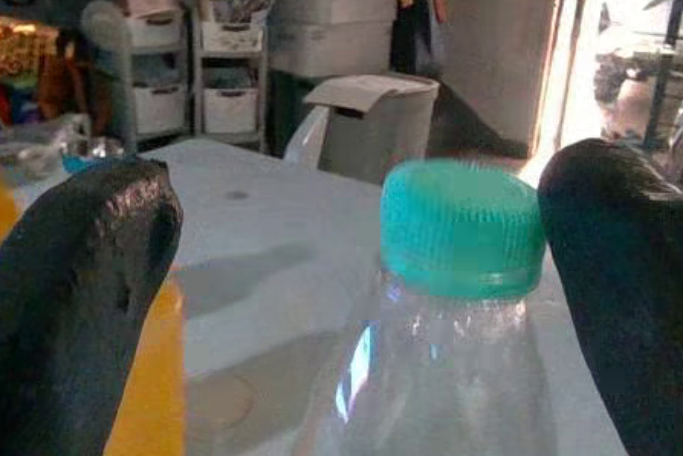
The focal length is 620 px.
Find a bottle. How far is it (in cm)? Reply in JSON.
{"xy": [427, 423], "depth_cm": 10.8}
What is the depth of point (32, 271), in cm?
6.4
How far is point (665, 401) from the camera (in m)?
0.068
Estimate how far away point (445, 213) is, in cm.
10.6
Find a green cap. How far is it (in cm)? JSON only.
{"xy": [462, 224], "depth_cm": 10.4}
